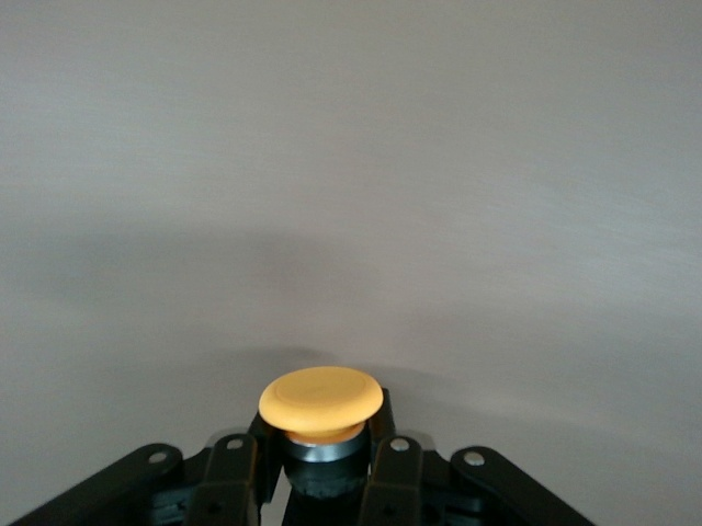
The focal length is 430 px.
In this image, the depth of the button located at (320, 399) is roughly 12.7 cm.
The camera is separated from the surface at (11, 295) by 18.9 cm.
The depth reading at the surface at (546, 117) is 16.9 cm.
